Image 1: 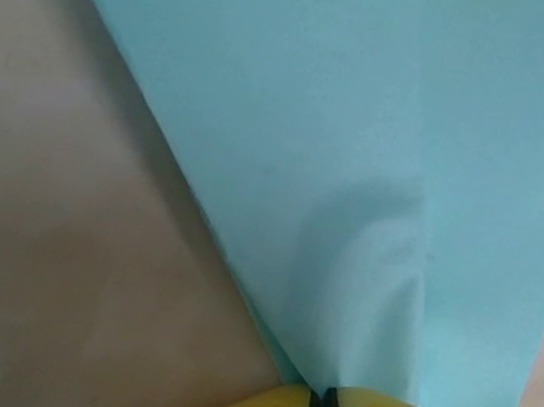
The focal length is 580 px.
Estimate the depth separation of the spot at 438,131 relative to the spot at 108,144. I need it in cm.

2.1

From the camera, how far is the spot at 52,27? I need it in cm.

6.6

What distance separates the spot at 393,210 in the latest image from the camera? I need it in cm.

9.2

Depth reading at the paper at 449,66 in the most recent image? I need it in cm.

9.1

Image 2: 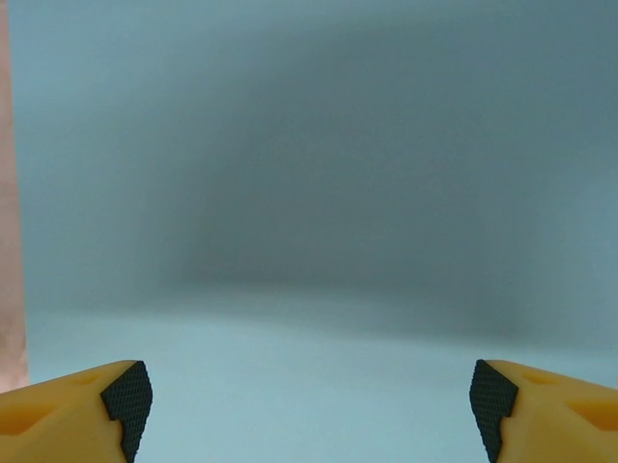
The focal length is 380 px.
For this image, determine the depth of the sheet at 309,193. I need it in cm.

11.9

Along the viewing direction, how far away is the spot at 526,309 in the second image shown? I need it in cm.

11.7

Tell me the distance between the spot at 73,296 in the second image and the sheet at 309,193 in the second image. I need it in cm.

8.9

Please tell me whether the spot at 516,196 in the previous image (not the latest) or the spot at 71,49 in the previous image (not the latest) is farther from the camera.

spot at 516,196 in the previous image (not the latest)

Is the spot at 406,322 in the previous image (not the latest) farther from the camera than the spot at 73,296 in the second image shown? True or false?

False

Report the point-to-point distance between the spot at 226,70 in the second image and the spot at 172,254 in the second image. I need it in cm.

6.1

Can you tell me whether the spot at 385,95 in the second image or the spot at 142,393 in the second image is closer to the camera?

spot at 142,393 in the second image

